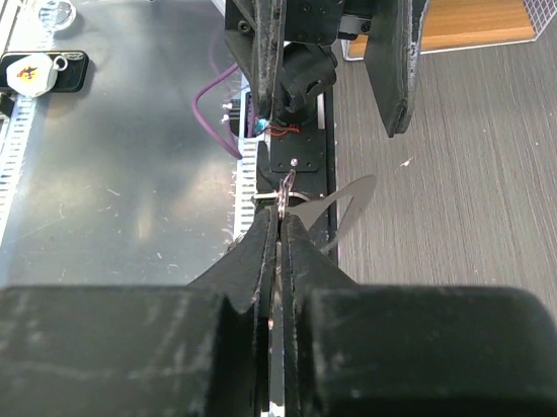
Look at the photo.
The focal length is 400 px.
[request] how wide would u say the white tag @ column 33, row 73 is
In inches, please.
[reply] ~3.6 in.
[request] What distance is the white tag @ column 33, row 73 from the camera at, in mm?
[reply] ~599 mm.
